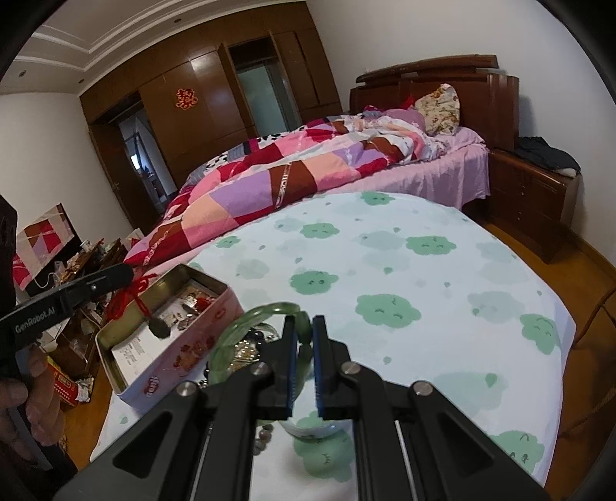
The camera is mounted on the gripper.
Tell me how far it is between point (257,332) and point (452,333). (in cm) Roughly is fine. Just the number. 20
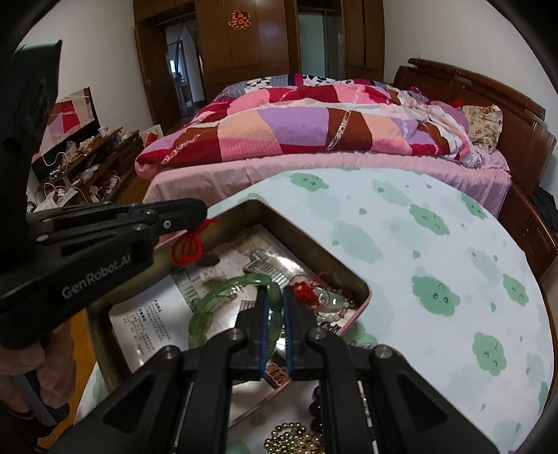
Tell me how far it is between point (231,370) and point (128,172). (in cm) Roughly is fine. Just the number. 213
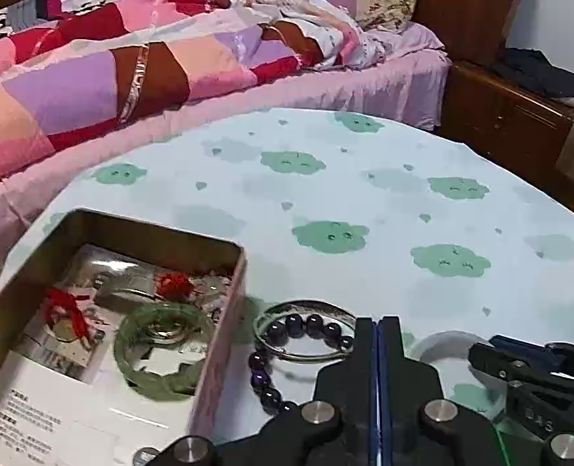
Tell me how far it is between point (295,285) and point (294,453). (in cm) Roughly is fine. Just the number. 24
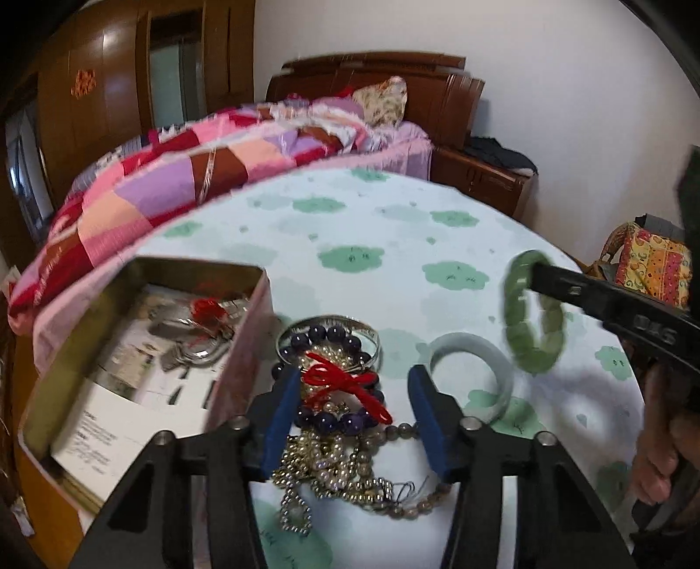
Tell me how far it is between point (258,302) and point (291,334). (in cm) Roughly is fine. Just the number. 4
